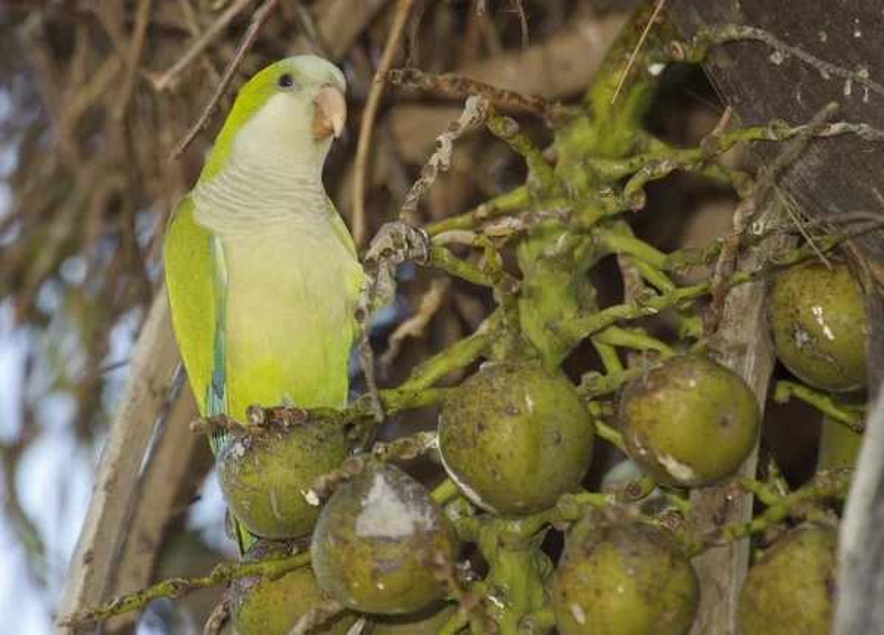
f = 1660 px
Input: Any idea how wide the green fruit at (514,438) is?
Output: 6.4cm wide.
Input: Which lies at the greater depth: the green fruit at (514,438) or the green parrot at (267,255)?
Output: The more distant is the green parrot.
